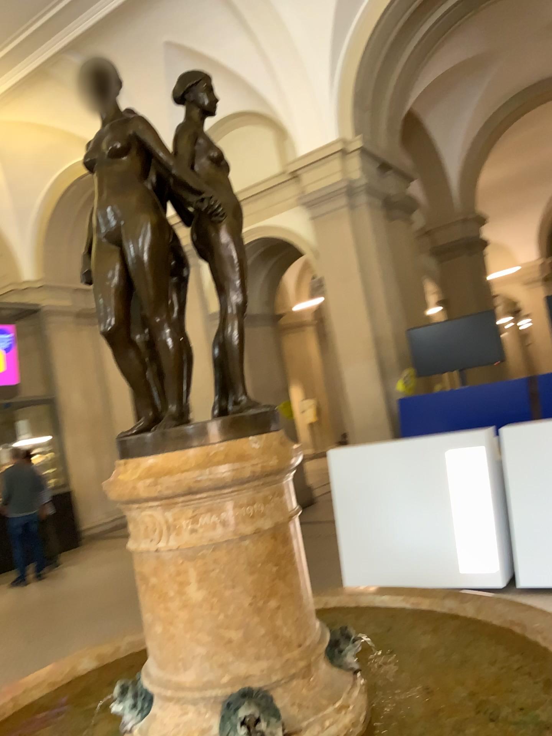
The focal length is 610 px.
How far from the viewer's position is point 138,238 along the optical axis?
1496 mm

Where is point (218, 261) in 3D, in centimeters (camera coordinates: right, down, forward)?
(-16, -28, 164)

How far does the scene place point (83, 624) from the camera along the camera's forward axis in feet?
8.11

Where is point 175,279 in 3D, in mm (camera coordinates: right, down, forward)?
(-294, -252, 1777)

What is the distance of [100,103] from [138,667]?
6.33 feet

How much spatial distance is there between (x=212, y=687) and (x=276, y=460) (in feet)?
1.77

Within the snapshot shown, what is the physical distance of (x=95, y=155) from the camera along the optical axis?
5.18 feet

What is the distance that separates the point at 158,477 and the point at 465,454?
3.49 meters

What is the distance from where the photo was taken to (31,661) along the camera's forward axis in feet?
7.09

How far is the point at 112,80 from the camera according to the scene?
161 centimetres

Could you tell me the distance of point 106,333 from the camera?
158 centimetres

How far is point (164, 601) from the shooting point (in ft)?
4.82

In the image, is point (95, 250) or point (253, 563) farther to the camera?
point (95, 250)

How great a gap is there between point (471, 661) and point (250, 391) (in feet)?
3.44

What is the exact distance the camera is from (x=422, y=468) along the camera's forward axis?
15.4 feet

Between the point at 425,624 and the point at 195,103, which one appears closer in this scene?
the point at 195,103

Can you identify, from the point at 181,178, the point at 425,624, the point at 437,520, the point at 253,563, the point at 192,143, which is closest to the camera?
the point at 253,563

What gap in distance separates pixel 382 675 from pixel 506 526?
9.81ft

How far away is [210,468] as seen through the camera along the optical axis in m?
1.44

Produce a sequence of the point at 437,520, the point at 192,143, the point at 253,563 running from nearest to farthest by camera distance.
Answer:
the point at 253,563 → the point at 192,143 → the point at 437,520

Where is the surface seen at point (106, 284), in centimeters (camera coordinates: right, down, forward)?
(-43, -20, 154)

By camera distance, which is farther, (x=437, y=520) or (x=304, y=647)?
(x=437, y=520)

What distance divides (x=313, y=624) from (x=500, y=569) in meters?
3.34
